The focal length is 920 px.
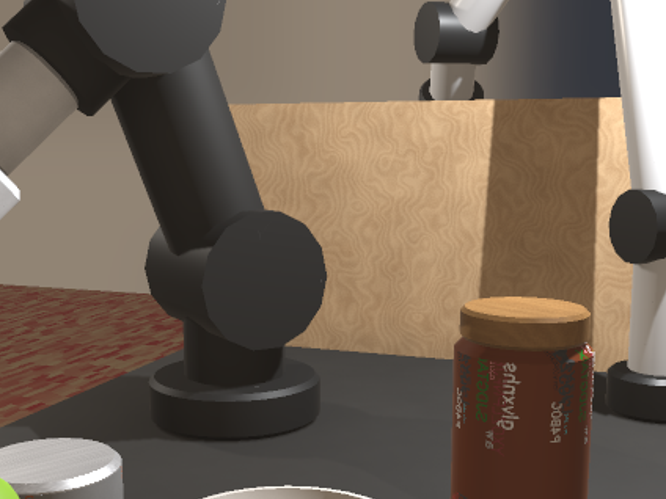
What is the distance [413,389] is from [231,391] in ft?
0.66

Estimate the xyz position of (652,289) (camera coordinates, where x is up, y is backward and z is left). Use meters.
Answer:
(-0.031, -0.715, -0.247)

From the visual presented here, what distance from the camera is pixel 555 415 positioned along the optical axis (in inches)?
16.10

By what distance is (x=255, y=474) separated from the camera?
59.7 centimetres

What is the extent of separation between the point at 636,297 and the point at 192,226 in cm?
35.1

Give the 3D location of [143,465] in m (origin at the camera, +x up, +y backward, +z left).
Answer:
(-0.146, -0.614, 0.128)

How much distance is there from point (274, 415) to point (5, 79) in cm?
29.5

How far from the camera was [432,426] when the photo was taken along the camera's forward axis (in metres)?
0.70

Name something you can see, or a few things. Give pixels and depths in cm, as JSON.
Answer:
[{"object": "jar", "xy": [520, 449], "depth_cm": 41.0}, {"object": "can", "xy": [62, 485], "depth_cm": 48.9}]

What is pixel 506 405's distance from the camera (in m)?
0.41

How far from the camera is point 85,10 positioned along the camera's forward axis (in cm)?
55.8

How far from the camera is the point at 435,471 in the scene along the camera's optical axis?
0.60 meters

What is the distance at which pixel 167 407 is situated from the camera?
0.68m

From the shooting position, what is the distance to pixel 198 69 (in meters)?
0.64
